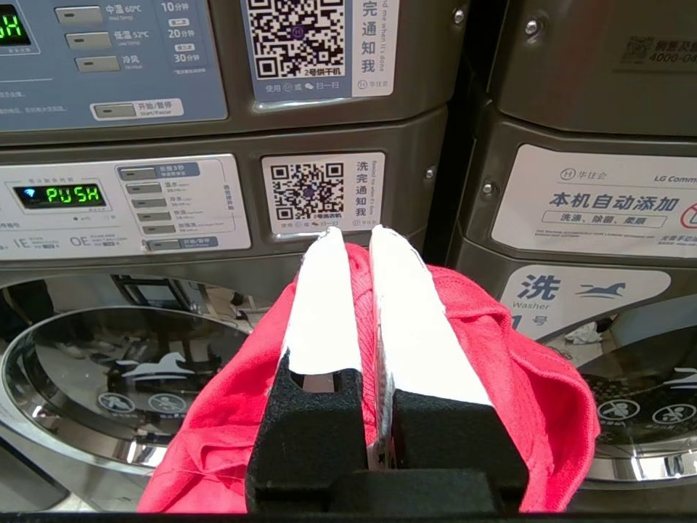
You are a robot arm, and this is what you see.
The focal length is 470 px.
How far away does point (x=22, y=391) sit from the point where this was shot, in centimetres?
61.8 centimetres.
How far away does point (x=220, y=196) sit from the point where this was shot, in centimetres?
38.9 centimetres.
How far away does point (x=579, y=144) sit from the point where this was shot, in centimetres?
36.2 centimetres.
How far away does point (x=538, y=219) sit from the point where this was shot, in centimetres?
41.8 centimetres.
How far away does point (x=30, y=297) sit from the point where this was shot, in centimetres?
48.8 centimetres.
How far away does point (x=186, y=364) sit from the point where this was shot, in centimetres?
61.2 centimetres.
